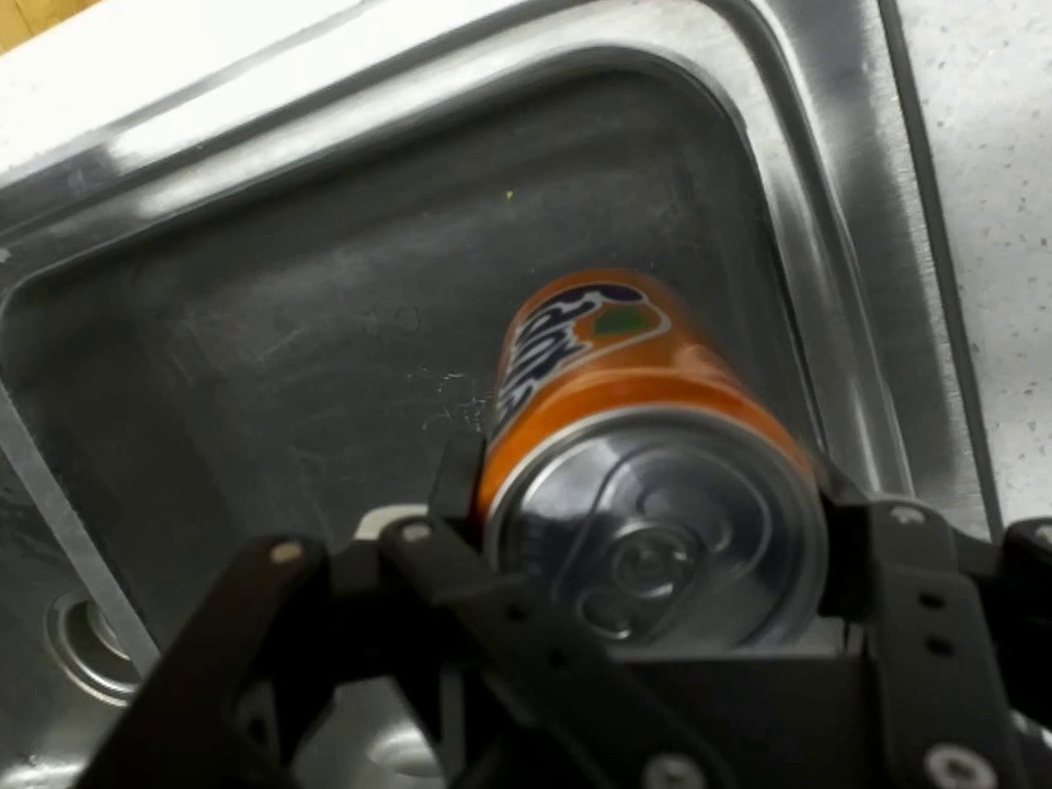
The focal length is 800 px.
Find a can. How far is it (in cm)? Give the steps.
Position in the image: (649, 505)
Edge pixels: (484, 460), (807, 460)
Size in the image = 807 − 484 = 323 px
True size ≈ 5.4 cm
Distance from the camera = focal length × true size ÷ size in the image = 800 × 5.4 ÷ 323 = 13.4 cm
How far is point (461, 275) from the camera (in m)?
0.43
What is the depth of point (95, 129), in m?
0.30
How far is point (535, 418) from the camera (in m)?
0.14
